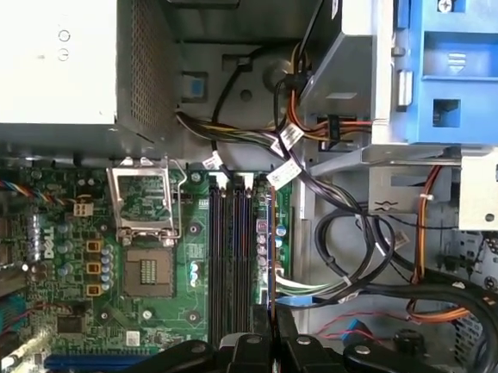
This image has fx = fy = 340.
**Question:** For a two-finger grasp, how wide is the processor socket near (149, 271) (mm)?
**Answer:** 41 millimetres

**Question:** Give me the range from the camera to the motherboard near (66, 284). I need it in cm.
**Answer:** 28.8 centimetres

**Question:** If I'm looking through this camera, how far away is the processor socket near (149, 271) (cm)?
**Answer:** 28.7 centimetres

